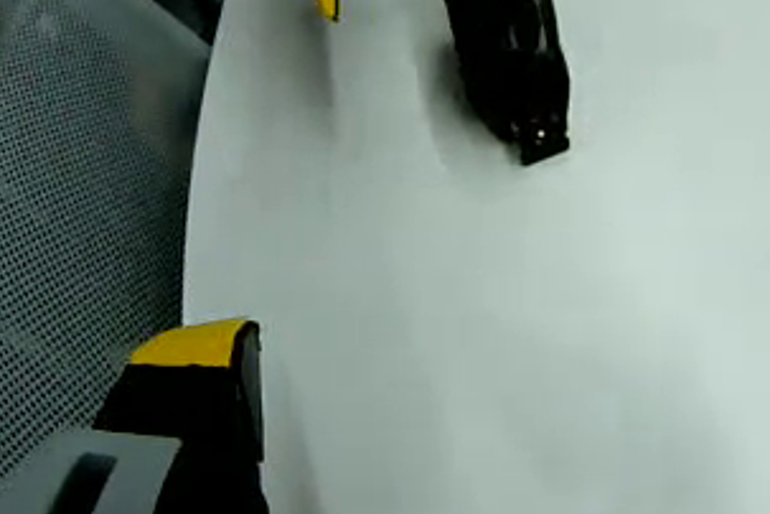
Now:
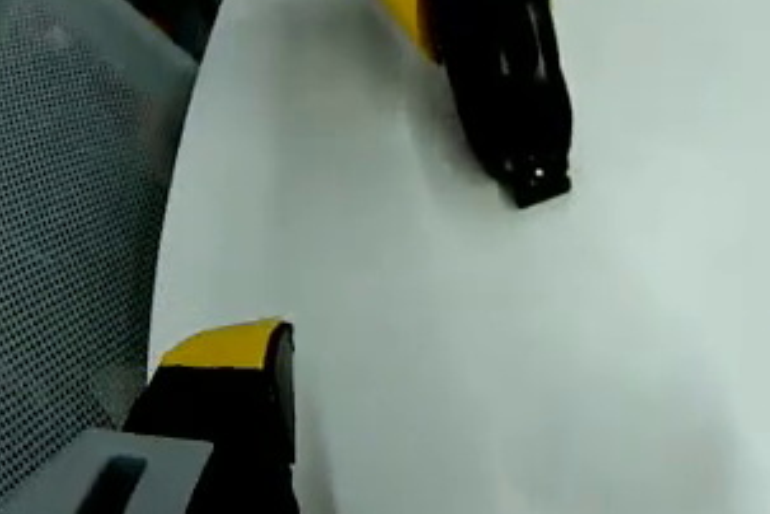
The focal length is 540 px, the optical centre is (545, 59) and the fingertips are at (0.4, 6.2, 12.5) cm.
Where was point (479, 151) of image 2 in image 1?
[487, 120]
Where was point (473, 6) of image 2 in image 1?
out of view
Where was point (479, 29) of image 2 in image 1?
[484, 8]
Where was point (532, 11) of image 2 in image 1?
out of view
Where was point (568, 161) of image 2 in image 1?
[567, 125]
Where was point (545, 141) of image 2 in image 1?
[546, 106]
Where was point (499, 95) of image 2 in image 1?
[504, 68]
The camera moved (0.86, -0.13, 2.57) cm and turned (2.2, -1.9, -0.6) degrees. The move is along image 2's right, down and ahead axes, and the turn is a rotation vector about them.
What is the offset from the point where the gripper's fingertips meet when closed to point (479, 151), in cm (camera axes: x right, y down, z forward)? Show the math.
Same point in image 1: (487, 120)
Lens distortion: small
Corrected for the turn = (487, 120) rotated by (-2.2, 1.9, 0.6) degrees = (504, 140)
Disparity in x = 504 − 479 = 25 px
Pixels from centre = 504 − 545 = -41 px
Depth = (focal length × move right − pixels from centre × move ahead) ÷ disparity = (540 × 0.86 − (-41) × 2.57) ÷ 25 = (464.4 − (-105.37)) ÷ 25 = 569.77 ÷ 25 = 22.8 cm
Right of the camera = (x − centre x) × depth ÷ focal length = (479 − 545) × 22.8 ÷ 540 = -2.8 cm
Down from the camera = (y − centre y) × depth ÷ focal length = (151 − 59) × 22.8 ÷ 540 = 3.9 cm
Offset = (right, down, depth) − fingertips = (-2.8, 3.9, 22.8) − (0.4, 6.2, 12.5) = (-3.2, -2.3, 10.3) cm
Between the fingers? no
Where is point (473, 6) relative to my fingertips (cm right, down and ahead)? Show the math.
Same point in image 1: out of view, so can't triangulate
Depth by eye ≈ 19.3 cm
Right of the camera = (x − centre x) × depth ÷ focal length = (473 − 545) × 19.3 ÷ 540 = -2.6 cm
Down from the camera = (y − centre y) × depth ÷ focal length = (6 − 59) × 19.3 ÷ 540 = -1.9 cm
Offset = (right, down, depth) − fingertips = (-2.6, -1.9, 19.3) − (0.4, 6.2, 12.5) = (-3.0, -8.1, 6.8) cm
Between the fingers? no
